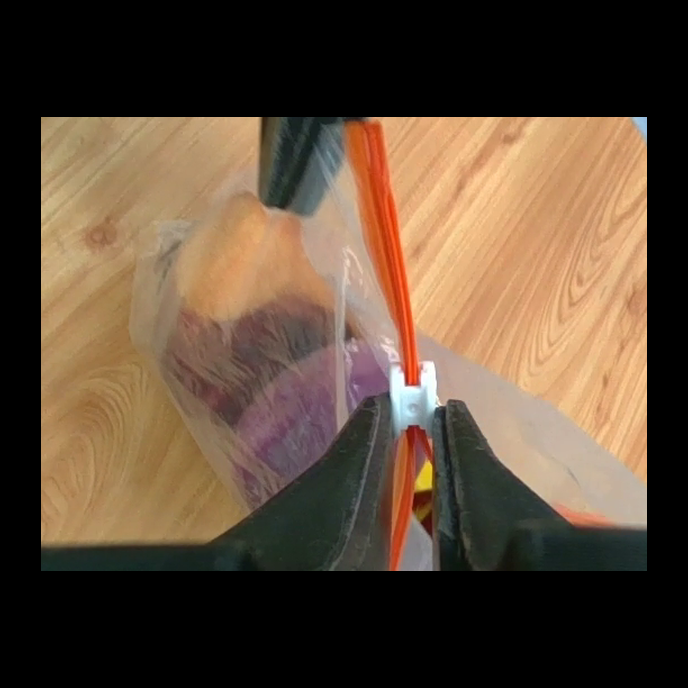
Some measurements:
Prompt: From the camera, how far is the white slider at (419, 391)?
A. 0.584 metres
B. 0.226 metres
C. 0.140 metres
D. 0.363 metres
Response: C. 0.140 metres

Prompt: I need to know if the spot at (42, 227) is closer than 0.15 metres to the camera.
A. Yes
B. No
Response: B. No

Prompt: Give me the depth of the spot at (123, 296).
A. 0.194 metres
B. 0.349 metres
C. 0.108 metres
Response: B. 0.349 metres

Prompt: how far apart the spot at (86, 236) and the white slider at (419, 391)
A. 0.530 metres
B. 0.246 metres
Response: B. 0.246 metres

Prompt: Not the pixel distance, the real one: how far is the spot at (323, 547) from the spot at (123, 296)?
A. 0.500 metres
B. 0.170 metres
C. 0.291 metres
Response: C. 0.291 metres

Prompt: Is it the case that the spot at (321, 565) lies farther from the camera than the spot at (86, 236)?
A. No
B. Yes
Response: A. No

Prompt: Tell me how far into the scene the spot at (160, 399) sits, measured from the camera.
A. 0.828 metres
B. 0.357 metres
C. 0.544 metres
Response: B. 0.357 metres

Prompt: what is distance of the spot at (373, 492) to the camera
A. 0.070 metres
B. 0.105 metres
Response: B. 0.105 metres

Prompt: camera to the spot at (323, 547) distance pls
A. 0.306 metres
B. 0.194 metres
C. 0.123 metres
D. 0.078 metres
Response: D. 0.078 metres

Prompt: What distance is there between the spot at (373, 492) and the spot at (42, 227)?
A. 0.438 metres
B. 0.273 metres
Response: B. 0.273 metres

